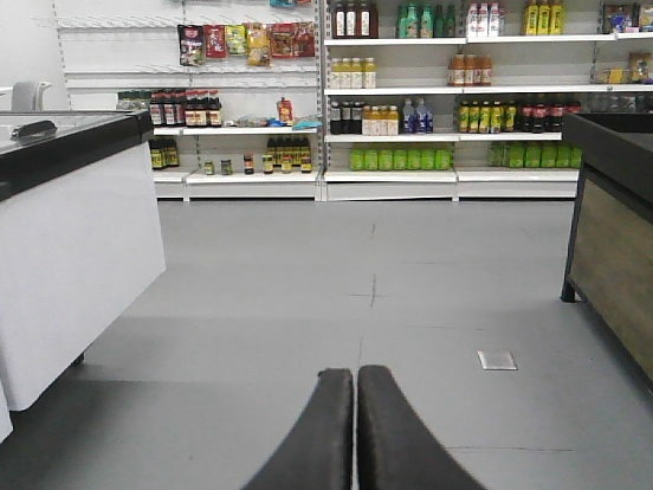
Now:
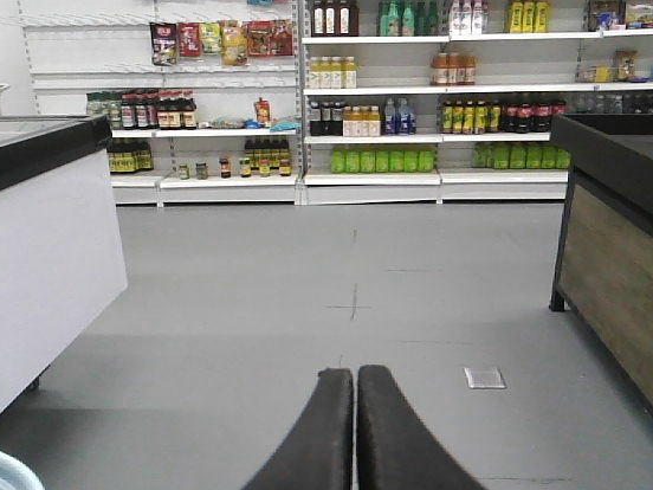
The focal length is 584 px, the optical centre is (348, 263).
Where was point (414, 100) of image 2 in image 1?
[432, 100]
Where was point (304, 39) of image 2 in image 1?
[326, 41]
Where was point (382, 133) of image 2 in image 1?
[400, 132]
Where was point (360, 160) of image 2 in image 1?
[378, 158]
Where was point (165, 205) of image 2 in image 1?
[191, 200]
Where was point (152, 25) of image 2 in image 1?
[179, 27]
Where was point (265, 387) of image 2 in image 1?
[291, 366]
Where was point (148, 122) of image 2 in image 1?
[175, 120]
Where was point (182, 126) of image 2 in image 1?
[208, 124]
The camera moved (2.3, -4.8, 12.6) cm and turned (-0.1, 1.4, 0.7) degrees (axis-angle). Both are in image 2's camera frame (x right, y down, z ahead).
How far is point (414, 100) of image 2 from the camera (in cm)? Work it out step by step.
Match in image 1: (432, 100)
Lens distortion: small
Without the rotation = (432, 100) rotated by (0.1, -1.4, -0.7) degrees = (416, 98)
Shift in x = 416 − 414 = 2 px, too small to triangulate
Depth by eye ≈ 394.7 cm
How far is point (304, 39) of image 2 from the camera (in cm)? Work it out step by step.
Match in image 1: (326, 41)
Lens distortion: small
Without the rotation = (326, 41) rotated by (0.1, -1.4, -0.7) degrees = (309, 40)
Shift in x = 309 − 304 = 5 px, too small to triangulate
Depth by eye ≈ 359.7 cm
